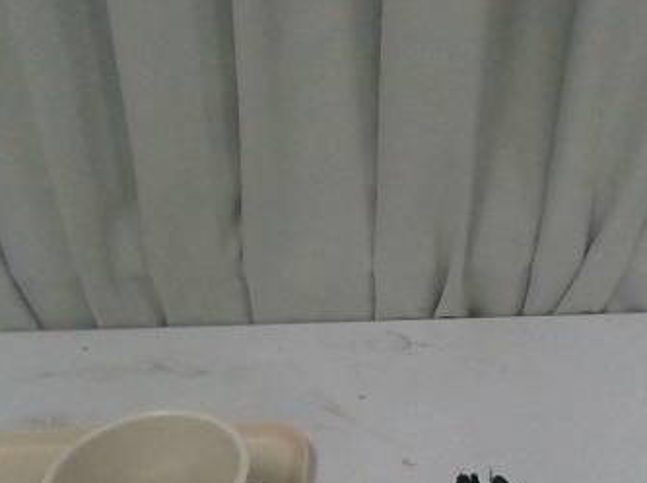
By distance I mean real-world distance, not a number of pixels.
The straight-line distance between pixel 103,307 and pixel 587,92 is 16 in.
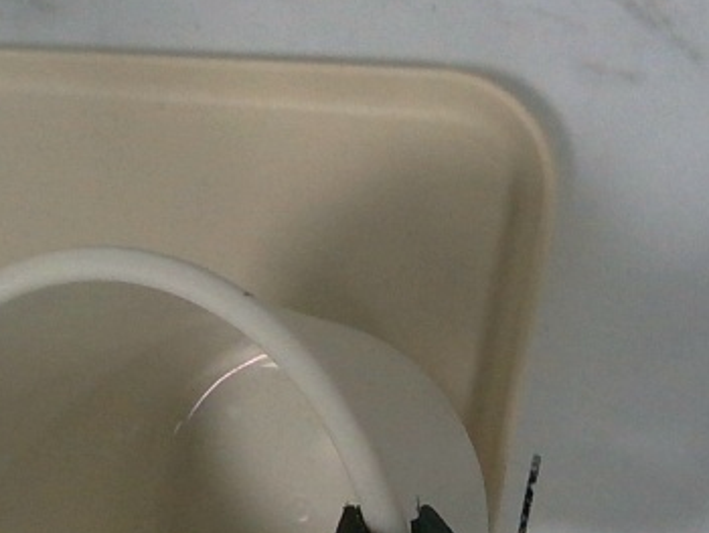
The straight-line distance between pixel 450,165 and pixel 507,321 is 2 in.
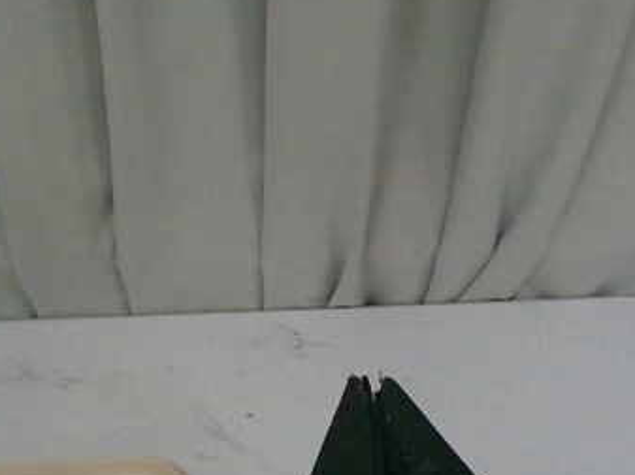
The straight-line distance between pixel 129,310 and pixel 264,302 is 4 in.
